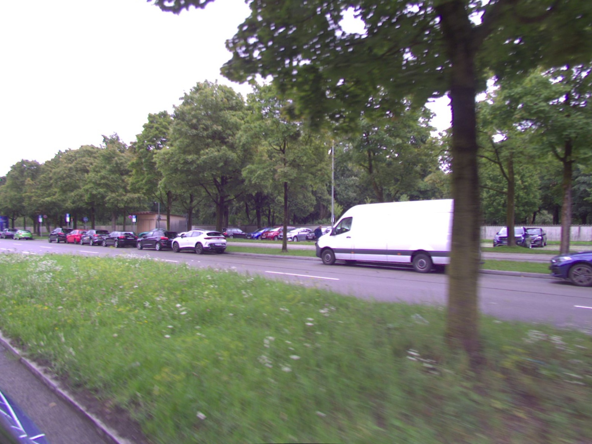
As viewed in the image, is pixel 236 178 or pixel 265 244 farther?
pixel 265 244

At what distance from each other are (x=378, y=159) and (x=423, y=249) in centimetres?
556

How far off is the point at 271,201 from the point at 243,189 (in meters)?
26.0

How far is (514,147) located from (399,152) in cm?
563

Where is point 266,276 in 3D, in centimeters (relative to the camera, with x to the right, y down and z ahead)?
(-102, 185, 1295)

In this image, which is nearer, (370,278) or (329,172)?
(370,278)

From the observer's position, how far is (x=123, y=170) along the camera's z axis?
119 feet

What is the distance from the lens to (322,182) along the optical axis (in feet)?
66.1

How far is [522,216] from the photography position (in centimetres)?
3953

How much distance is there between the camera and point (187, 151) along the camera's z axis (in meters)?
23.8

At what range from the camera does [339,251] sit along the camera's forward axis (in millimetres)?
15829

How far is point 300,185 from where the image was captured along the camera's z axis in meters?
20.3

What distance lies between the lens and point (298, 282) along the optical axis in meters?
11.1

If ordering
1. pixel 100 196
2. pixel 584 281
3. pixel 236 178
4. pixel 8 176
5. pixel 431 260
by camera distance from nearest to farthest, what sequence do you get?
pixel 584 281, pixel 431 260, pixel 236 178, pixel 100 196, pixel 8 176

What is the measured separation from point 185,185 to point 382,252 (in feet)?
53.0

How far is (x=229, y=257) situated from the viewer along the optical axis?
2386cm

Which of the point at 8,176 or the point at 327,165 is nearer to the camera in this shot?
the point at 327,165

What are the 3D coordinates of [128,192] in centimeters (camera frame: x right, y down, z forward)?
(-1621, -272, 3593)

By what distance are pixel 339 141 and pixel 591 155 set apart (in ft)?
35.8

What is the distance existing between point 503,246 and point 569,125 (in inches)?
475

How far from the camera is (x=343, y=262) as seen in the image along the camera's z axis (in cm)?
1572

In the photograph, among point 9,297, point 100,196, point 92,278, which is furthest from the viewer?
point 100,196

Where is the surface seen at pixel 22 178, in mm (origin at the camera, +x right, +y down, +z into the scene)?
(-44103, -6748, 59880)
